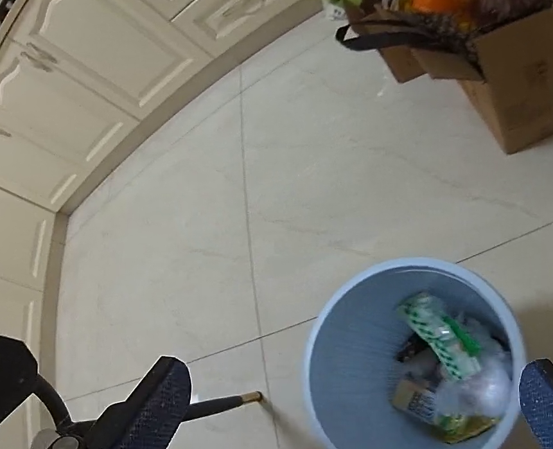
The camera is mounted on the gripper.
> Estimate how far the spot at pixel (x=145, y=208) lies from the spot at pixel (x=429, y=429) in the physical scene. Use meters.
approximately 1.13 m
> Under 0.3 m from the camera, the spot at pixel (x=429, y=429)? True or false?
false
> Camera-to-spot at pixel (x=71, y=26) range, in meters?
approximately 1.05 m
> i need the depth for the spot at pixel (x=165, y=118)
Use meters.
approximately 1.46 m
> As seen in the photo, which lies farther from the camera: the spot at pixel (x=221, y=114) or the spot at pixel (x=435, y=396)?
the spot at pixel (x=221, y=114)
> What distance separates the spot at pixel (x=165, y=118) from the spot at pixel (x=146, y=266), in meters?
approximately 0.60 m
